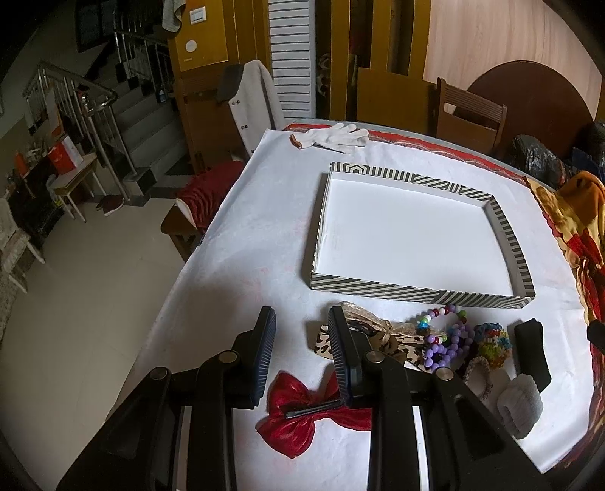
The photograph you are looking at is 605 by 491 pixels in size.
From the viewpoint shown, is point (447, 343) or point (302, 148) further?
point (302, 148)

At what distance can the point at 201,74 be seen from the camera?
0.744 meters

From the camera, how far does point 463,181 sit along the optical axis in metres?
0.418

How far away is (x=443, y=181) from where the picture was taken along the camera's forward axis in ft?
1.137

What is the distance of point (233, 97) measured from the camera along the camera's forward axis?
80.8 centimetres

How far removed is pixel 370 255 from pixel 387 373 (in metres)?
0.241

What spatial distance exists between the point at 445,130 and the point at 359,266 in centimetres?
90.7

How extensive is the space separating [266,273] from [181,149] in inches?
96.67

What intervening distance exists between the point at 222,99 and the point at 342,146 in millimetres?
698

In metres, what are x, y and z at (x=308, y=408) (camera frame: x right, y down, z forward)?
(0.005, 0.135, 0.171)

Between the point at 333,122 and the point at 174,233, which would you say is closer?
the point at 333,122

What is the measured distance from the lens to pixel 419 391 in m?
0.062

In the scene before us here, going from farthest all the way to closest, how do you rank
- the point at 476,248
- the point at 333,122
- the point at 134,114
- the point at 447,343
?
the point at 134,114 > the point at 333,122 > the point at 476,248 > the point at 447,343

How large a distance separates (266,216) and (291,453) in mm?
308

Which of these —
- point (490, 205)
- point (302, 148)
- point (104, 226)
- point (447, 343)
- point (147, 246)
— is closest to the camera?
point (447, 343)

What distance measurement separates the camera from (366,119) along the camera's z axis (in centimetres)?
91.8

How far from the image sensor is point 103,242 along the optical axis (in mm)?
1367

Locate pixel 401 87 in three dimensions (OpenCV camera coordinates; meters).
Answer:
(0.423, -0.720, 0.751)

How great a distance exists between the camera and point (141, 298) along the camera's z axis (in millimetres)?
1088

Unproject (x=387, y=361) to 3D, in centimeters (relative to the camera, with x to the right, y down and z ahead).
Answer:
(3.0, 3.8, 7.2)

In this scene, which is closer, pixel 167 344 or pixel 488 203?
pixel 167 344

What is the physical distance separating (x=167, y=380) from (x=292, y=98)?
1.202 meters

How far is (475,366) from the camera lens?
0.193 meters
